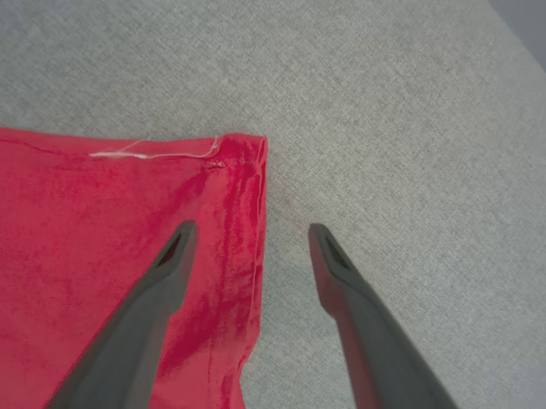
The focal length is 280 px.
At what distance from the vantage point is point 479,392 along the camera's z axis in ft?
0.691

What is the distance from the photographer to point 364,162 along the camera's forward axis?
0.172 m

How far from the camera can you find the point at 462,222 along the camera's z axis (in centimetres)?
19.4

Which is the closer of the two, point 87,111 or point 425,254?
point 87,111

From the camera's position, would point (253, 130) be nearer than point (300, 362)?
Yes

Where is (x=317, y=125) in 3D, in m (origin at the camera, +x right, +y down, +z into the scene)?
(0.025, -0.045, 0.163)

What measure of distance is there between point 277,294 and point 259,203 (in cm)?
5.5

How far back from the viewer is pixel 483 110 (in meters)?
0.196

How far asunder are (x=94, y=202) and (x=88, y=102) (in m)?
0.052

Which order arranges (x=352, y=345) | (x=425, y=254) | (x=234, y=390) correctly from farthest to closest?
(x=425, y=254) > (x=234, y=390) > (x=352, y=345)

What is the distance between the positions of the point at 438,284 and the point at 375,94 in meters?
0.127

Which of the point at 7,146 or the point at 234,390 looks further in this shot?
the point at 234,390

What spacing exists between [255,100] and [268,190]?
0.050 meters

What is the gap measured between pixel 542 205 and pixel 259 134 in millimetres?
212

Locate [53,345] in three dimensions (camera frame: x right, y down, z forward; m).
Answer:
(-0.119, 0.077, 0.137)

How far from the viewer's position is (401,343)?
72 mm

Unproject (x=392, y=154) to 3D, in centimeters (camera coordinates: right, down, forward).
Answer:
(7.1, -3.0, 17.7)

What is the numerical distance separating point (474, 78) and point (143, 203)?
22.4cm

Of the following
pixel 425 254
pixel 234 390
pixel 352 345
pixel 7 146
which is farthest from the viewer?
pixel 425 254

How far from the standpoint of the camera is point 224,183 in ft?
0.495

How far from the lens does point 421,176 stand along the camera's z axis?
18.3 centimetres

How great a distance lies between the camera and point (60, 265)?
137 millimetres

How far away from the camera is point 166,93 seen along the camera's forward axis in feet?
0.462
